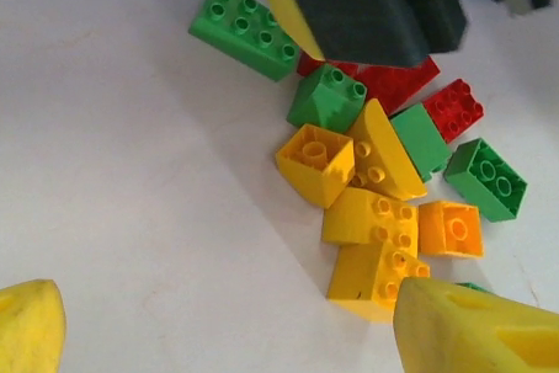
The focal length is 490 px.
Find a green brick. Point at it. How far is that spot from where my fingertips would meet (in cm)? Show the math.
Where the fingertips would meet: pixel (229, 303), depth: about 9.4 cm
Green brick: pixel (479, 174), depth: about 31.6 cm
Ahead = object depth - fingertip depth = 31.6 - 9.4 = 22.2 cm
Right of the fingertips: about 16.8 cm
Down from the fingertips: about -0.2 cm
Straight-line distance = sqrt(ahead^2 + right^2 + down^2) = sqrt(22.2^2 + 16.8^2 + (-0.2)^2) = 27.8 cm
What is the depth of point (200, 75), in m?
0.280
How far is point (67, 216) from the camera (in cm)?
22.8
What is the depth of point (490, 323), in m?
0.071
